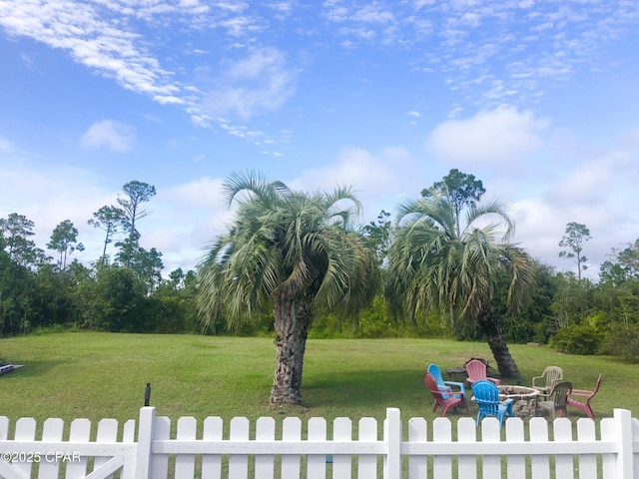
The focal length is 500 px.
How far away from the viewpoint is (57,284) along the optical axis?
32.9 meters

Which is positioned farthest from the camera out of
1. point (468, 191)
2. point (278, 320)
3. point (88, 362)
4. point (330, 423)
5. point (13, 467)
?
point (468, 191)

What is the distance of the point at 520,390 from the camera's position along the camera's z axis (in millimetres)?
9195

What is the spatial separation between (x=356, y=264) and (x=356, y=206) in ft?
4.08

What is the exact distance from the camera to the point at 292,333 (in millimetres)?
9398

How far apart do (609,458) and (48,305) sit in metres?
33.8

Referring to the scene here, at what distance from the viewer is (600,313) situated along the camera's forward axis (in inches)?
935

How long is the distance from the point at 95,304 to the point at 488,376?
25965 millimetres

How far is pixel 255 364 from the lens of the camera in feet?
48.8

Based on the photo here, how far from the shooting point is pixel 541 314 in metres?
28.7

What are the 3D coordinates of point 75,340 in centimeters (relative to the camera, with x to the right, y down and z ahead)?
(-1070, 444, 2177)

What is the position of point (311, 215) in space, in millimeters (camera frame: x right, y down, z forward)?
(-159, -457, 9281)

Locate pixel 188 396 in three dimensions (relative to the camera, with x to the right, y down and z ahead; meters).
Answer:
(-2.62, 3.14, 9.92)

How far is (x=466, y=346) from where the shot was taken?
23.8m

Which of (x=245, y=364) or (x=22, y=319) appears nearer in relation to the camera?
(x=245, y=364)

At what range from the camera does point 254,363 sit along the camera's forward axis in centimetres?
1510

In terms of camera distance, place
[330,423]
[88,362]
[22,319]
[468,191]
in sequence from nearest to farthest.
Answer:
[330,423]
[88,362]
[22,319]
[468,191]

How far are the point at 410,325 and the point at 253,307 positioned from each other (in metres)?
5.28

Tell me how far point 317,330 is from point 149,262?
87.5 ft

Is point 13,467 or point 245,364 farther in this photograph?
point 245,364

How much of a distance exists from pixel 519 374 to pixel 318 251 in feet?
22.8

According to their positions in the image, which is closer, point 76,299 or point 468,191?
point 76,299

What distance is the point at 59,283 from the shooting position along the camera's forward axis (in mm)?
33312
